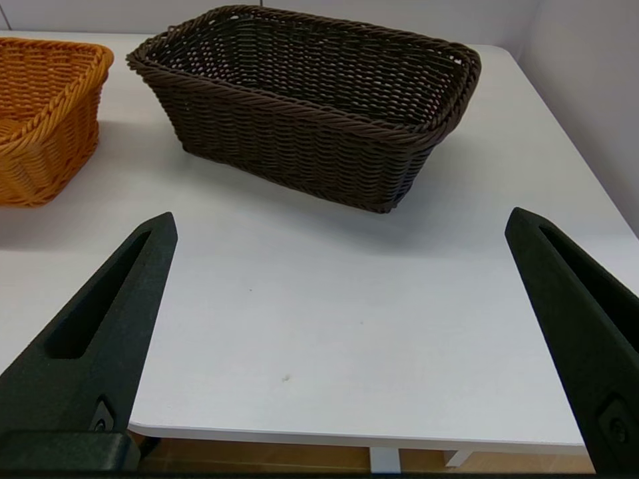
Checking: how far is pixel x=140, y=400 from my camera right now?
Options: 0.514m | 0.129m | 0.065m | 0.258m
0.258m

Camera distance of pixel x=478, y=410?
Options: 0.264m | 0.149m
0.264m

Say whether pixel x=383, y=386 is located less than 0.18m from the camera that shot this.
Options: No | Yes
No

